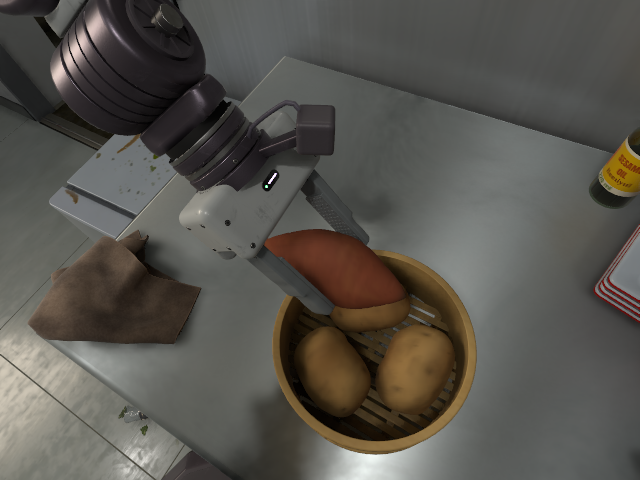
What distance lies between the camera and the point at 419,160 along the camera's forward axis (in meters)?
0.591

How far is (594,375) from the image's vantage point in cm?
42.2

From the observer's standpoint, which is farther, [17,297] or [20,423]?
[17,297]

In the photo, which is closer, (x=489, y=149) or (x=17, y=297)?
(x=489, y=149)

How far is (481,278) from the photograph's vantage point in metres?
0.489

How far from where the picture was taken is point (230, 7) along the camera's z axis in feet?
2.491

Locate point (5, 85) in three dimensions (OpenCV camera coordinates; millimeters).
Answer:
(-1397, -686, 1759)

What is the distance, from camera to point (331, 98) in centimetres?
67.6

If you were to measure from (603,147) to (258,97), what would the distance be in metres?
0.555

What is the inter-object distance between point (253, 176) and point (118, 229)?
593mm

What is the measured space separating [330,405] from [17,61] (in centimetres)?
217.8

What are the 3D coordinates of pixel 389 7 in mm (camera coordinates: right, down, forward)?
(105, -350, 596)

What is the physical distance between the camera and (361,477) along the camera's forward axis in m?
0.394

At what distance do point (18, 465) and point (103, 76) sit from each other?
1429 millimetres

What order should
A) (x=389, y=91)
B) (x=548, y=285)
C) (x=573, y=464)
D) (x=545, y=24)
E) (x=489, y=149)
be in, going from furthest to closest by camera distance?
(x=389, y=91) → (x=489, y=149) → (x=545, y=24) → (x=548, y=285) → (x=573, y=464)

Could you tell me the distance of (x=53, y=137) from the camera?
1879mm

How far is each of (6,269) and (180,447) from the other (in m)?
1.006

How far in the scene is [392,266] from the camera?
452 millimetres

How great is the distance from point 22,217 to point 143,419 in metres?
1.058

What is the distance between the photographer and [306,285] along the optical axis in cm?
32.1

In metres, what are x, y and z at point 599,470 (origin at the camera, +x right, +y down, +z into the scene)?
(0.268, 0.221, 0.380)

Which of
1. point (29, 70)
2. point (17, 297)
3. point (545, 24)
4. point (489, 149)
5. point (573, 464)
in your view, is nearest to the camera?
point (573, 464)

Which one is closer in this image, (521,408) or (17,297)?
(521,408)
